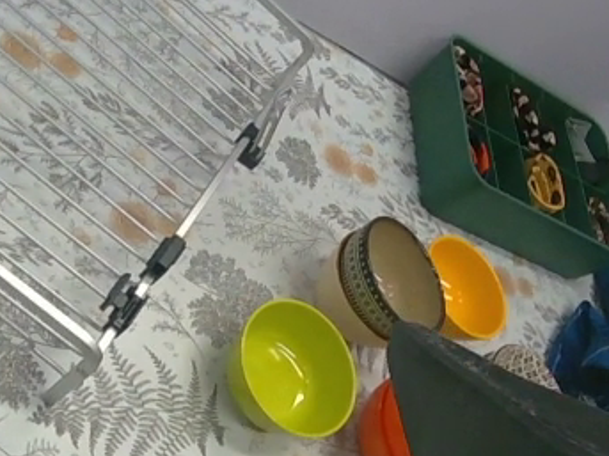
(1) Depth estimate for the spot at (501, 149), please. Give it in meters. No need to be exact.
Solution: 0.90 meters.
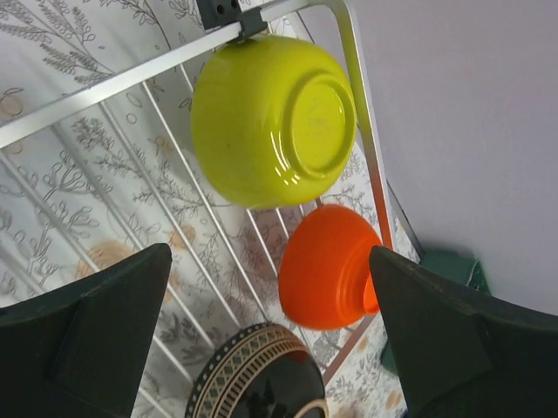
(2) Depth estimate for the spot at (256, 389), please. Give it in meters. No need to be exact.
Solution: 0.22 meters.
